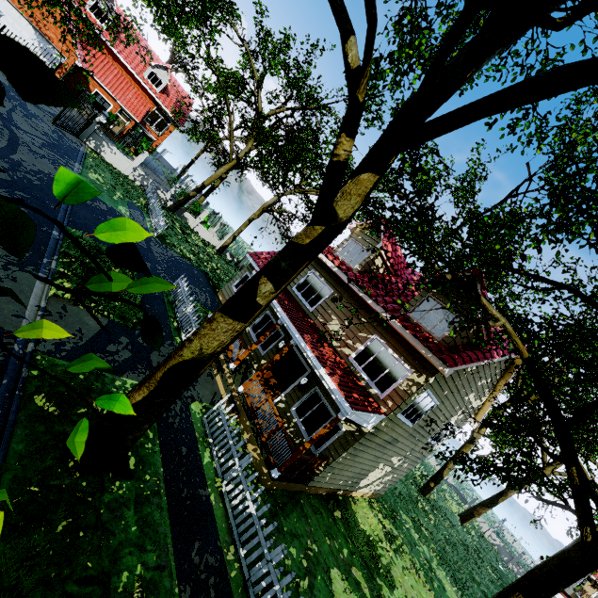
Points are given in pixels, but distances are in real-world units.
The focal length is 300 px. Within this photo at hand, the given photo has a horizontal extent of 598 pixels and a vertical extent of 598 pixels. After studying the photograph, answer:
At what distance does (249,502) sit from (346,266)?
9.56 m

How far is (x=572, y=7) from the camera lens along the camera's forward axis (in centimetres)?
324

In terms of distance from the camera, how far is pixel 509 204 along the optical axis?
7930 millimetres

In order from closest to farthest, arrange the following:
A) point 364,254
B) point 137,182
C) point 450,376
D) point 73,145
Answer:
point 450,376 → point 364,254 → point 73,145 → point 137,182

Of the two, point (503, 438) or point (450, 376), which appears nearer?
point (503, 438)

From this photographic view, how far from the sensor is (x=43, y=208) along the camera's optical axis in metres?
10.6

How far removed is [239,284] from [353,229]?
8183 mm

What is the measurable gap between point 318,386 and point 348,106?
9099 mm

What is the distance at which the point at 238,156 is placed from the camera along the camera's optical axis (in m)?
25.8

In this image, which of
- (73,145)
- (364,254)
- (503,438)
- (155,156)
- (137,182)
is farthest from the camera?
(155,156)

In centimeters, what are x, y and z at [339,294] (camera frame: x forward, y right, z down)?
(1325, 178, -21)

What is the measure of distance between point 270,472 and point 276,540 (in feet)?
5.25

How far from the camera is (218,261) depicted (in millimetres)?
27201

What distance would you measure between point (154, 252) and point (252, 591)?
48.3 feet

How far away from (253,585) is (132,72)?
135 ft

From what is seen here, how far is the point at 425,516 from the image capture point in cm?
2046

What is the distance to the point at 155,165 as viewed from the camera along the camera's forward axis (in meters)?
44.5

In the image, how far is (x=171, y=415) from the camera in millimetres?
7958

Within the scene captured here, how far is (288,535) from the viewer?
8051 mm

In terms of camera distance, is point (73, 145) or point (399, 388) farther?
point (73, 145)

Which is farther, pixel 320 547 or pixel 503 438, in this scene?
pixel 320 547

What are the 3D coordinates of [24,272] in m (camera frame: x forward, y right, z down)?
(7.64, -6.99, -0.67)

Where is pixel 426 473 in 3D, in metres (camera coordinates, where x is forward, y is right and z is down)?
(32.71, 13.78, 18.87)
